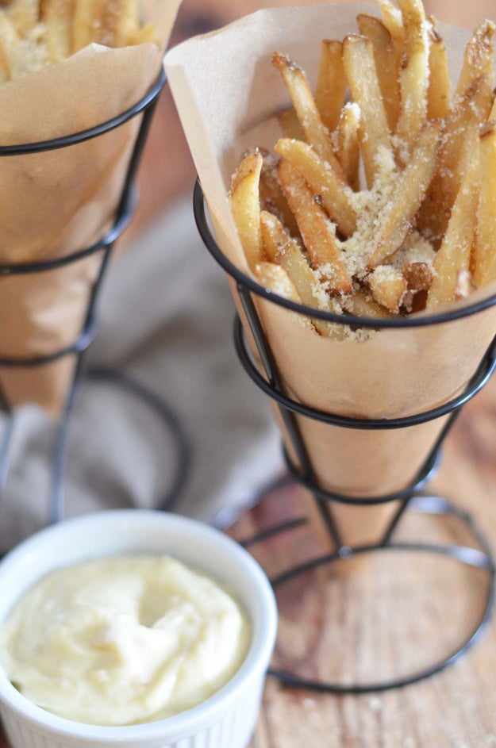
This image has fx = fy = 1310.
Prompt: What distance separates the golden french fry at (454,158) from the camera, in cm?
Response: 42.3 cm

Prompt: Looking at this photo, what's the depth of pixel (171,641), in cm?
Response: 42.8 cm

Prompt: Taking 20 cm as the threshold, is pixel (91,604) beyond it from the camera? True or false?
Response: true

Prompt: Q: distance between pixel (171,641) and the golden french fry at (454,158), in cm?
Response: 18.2 cm

